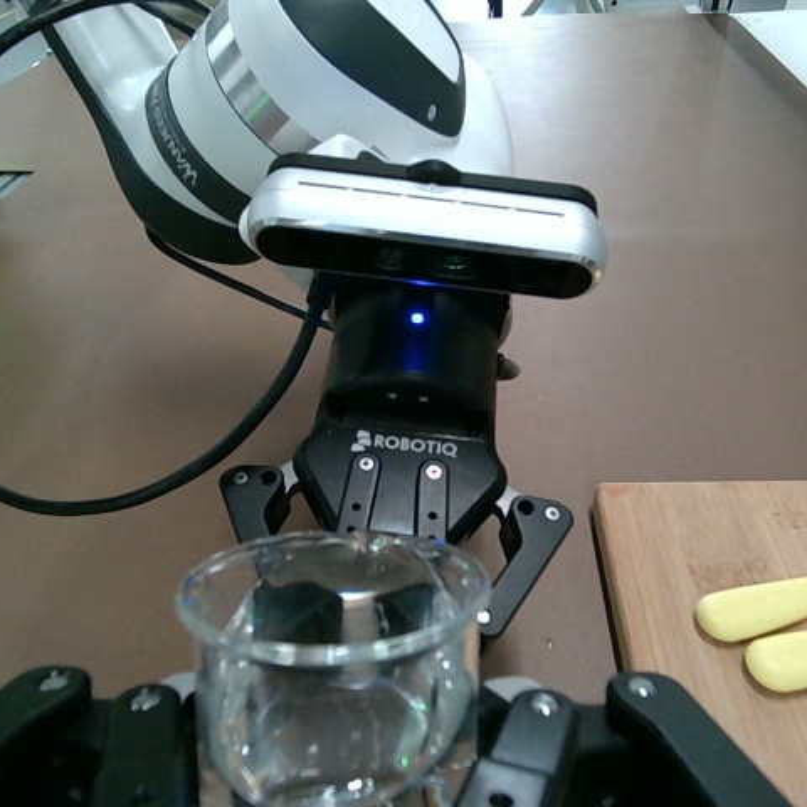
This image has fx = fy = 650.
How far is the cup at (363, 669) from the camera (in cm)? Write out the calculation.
Actual size ≈ 5.0 cm
Endpoints: (197, 669), (476, 669)
Size in pixels = 476 − 197 = 279 px
Depth = focal length × actual size / size in pixels = 650 × 5.0 / 279 = 11.6 cm
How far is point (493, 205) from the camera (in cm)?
20.2
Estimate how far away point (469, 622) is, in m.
0.121
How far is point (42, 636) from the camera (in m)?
0.321
